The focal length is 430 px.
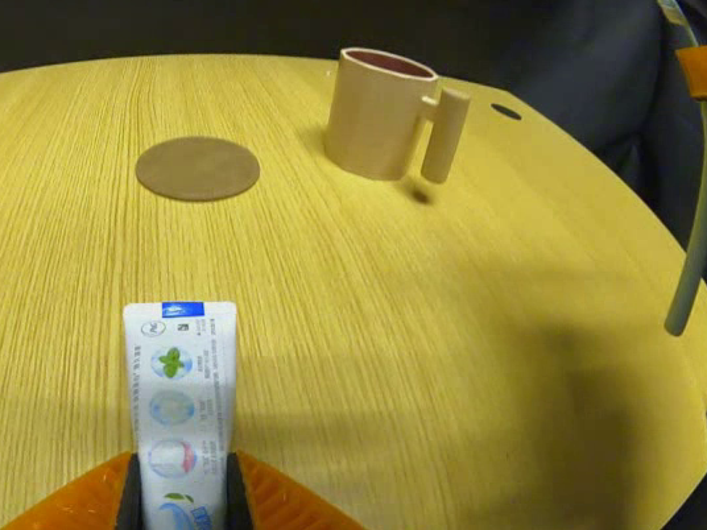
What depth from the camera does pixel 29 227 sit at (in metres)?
0.196

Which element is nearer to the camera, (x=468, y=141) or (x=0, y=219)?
(x=0, y=219)

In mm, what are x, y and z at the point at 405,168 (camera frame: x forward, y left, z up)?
(328, -45, 85)

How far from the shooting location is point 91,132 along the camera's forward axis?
0.289m

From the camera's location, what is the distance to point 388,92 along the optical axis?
0.271 meters

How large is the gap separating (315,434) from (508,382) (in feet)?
0.374

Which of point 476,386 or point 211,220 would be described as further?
point 211,220

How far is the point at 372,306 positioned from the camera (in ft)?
0.735

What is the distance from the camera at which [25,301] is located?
16.1cm

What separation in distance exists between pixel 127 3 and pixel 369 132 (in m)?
0.404

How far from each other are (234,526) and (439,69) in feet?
2.398

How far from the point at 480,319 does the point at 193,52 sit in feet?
1.729

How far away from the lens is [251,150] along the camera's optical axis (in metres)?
0.310

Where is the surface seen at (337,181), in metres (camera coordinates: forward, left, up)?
(0.305, 0.009, 0.069)

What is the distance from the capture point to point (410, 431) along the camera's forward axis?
177mm

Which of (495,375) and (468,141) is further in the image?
(468,141)

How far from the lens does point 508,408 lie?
20.3 cm

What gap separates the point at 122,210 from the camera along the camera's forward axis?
8.94 inches

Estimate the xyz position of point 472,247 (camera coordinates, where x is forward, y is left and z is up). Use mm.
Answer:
(287, -84, 15)

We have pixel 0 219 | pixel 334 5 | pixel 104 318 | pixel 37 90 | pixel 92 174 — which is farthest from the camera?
pixel 334 5

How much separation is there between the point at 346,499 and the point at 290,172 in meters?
0.242

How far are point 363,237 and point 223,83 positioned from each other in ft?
0.952

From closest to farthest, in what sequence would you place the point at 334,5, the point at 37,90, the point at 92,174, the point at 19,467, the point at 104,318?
1. the point at 19,467
2. the point at 104,318
3. the point at 92,174
4. the point at 37,90
5. the point at 334,5
